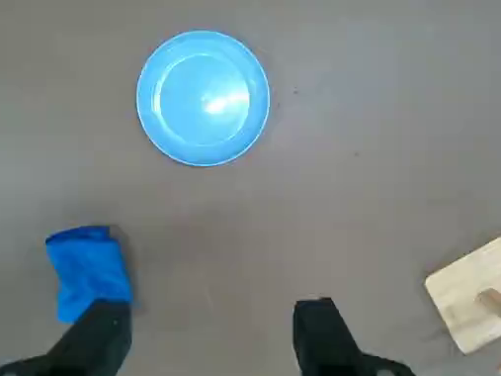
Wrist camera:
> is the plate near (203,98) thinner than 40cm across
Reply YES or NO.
YES
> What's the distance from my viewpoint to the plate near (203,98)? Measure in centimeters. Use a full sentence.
In this image, the depth of the plate near (203,98) is roughly 58.2cm.
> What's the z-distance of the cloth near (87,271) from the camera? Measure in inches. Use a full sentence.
In camera coordinates, the cloth near (87,271) has a depth of 23.4in.
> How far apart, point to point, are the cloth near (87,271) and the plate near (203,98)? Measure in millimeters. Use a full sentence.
In the real scene, the cloth near (87,271) and the plate near (203,98) are separated by 323mm, point to point.
